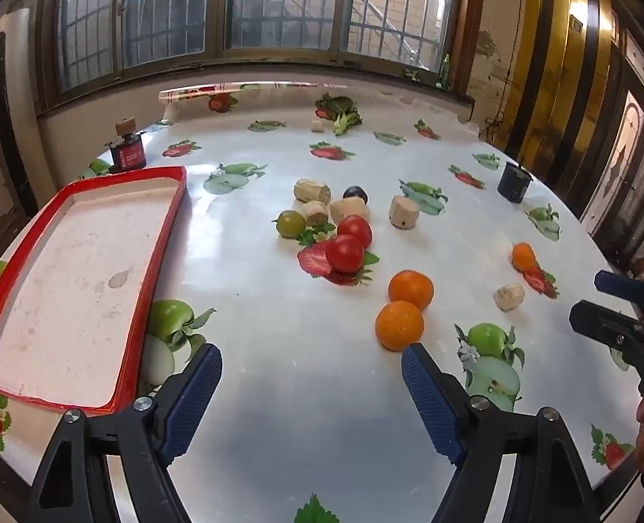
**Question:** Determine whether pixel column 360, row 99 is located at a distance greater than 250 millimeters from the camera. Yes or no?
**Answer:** yes

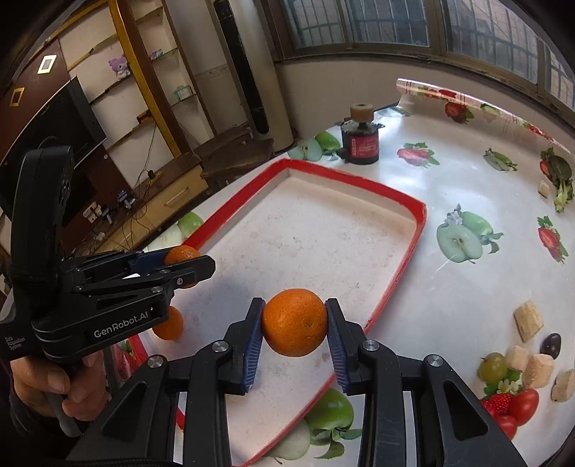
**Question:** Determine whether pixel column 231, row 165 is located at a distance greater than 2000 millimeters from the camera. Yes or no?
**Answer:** no

